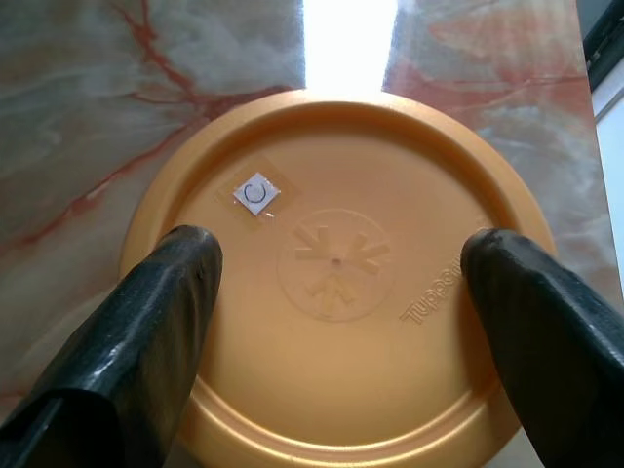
- What's the depth of point 163,27 in this frame? Roughly is fine.
- About 241 mm
- Tell me which of point 162,65 and point 372,100 sits nearer to the lens.
- Point 372,100
- Could you tell me how far apart point 163,27 and point 460,59 really are? Roughly is fine.
- About 179 mm
- How far would I have to move to get from point 56,28 to point 203,167 in a straight line? Roughly is fine.
- About 206 mm
- Give the depth of point 203,167 relative to the camera. Roughly is fine.
- About 122 mm
- If I drew a straight line from point 252,35 to point 162,65, how long would it be? Roughly is fine.
- About 55 mm
- Checking: how far is point 460,59 from my camera right now? Roughly is fine.
- About 220 mm
- Can you tell how far point 252,35 is from the camera? Roughly is fine.
- About 234 mm
